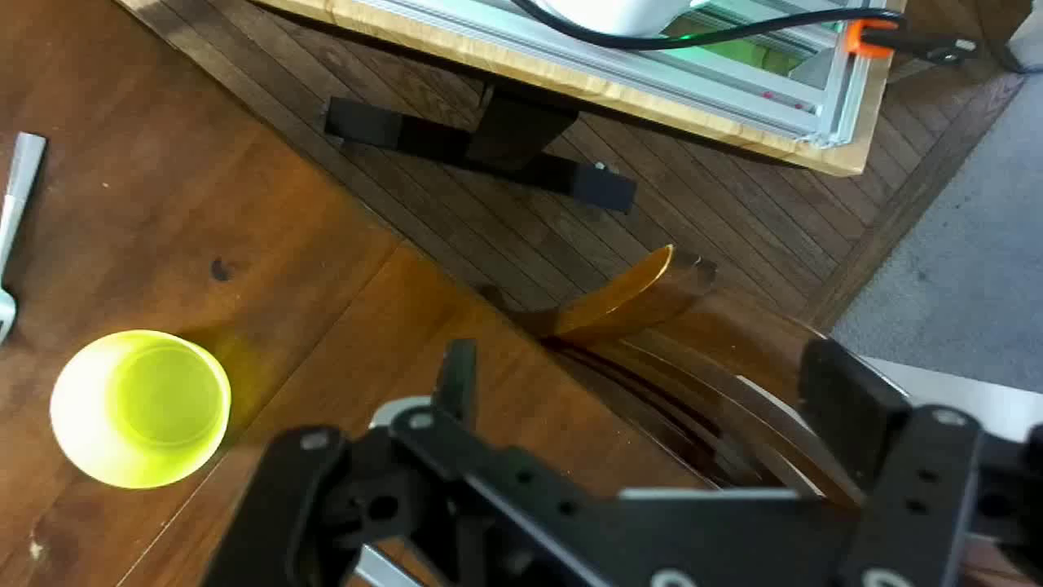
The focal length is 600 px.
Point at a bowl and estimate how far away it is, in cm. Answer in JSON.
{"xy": [139, 408], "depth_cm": 49.2}
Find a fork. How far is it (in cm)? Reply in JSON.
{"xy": [16, 191], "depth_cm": 46.3}
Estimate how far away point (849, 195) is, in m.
1.454
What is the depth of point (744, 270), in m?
1.415
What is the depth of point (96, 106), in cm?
47.7
